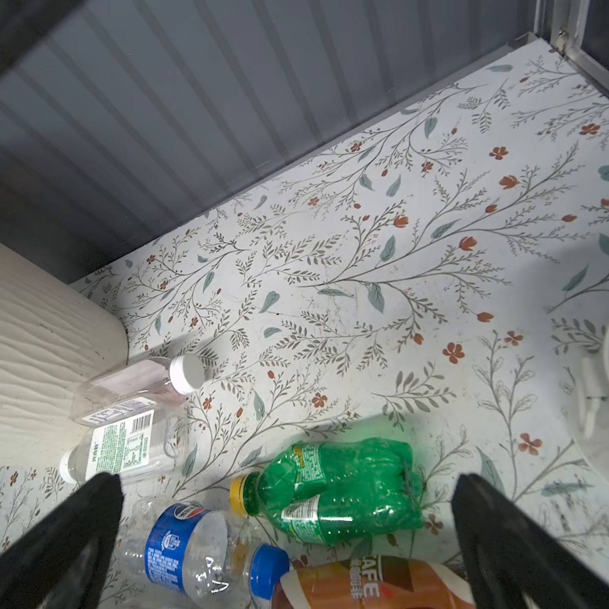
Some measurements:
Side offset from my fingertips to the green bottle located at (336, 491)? 3.1cm to the right
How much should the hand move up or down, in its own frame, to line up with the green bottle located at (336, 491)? 14.1cm down
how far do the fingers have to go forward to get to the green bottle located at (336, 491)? 10.2cm
